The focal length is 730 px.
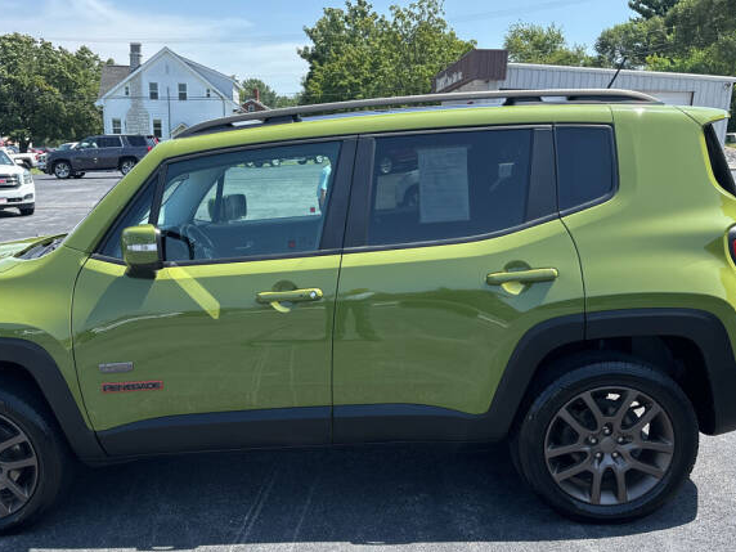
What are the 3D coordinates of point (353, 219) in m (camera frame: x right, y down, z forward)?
(-0.07, -0.25, 3.25)

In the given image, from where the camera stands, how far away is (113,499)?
362 centimetres

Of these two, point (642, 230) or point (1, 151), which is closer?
point (642, 230)

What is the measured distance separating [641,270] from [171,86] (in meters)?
62.2

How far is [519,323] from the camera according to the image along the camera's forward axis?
320 centimetres

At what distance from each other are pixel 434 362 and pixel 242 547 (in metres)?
1.19

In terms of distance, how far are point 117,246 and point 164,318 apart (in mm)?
424

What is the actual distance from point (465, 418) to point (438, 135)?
4.18 feet

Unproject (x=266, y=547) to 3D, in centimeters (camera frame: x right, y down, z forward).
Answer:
(-45, 121, 316)

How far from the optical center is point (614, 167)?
3349 millimetres

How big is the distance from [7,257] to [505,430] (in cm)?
263

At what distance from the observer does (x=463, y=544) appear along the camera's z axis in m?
3.21

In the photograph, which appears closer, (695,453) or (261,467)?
(695,453)

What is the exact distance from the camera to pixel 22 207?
18.3m

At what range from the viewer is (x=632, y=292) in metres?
3.24

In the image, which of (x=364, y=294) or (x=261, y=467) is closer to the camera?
(x=364, y=294)

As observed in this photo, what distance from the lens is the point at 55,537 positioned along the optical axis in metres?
3.27

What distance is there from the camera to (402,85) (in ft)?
157

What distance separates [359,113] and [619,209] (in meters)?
1.25

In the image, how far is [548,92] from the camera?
346 centimetres

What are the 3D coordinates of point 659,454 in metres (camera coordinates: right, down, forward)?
(1.32, 0.82, 3.38)

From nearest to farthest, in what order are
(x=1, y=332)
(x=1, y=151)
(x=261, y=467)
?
(x=1, y=332) < (x=261, y=467) < (x=1, y=151)

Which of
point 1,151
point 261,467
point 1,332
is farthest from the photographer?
point 1,151
